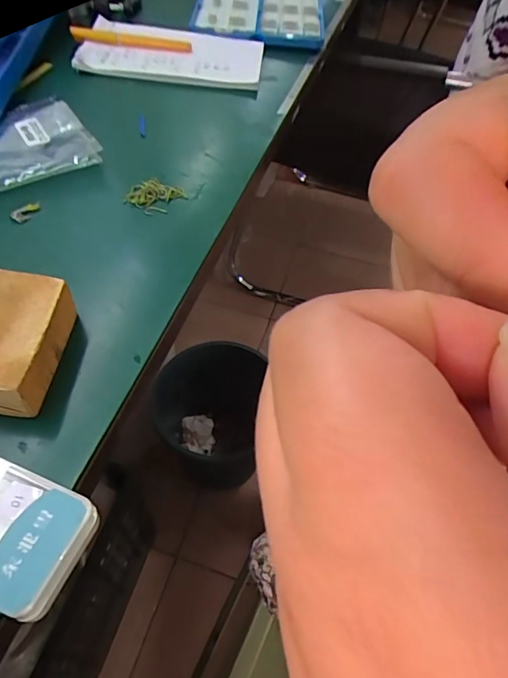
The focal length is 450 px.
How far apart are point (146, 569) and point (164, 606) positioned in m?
0.069

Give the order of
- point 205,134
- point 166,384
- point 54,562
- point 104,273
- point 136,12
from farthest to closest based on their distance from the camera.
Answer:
point 166,384, point 136,12, point 205,134, point 104,273, point 54,562

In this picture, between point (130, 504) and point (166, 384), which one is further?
point (166, 384)

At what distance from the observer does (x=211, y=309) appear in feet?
3.747

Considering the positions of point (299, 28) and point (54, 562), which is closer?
point (54, 562)

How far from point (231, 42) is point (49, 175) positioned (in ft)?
0.988

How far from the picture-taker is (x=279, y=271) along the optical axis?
1282 mm

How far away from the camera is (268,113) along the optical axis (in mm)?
484

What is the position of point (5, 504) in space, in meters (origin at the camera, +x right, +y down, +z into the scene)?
(-0.129, 0.086, 0.235)

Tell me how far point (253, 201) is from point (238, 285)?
0.918 ft

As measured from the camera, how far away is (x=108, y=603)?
0.692 meters

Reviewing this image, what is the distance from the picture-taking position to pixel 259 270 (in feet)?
4.177

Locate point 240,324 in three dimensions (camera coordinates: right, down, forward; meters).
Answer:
(-0.034, -0.037, 1.147)

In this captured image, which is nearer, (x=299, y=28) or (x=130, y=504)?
(x=299, y=28)

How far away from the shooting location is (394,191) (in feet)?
0.284

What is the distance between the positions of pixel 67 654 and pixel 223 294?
31.41 inches

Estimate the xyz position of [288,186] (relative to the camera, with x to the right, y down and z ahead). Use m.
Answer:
(0.100, -0.447, 1.323)

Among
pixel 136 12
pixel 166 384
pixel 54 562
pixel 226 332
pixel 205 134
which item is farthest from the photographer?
pixel 226 332

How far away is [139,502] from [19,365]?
0.512 metres

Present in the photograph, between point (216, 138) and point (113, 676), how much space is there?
2.690ft

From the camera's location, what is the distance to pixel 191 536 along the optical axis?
856 mm

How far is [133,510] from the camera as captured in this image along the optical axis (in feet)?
2.252

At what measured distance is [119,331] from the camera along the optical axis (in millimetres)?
315
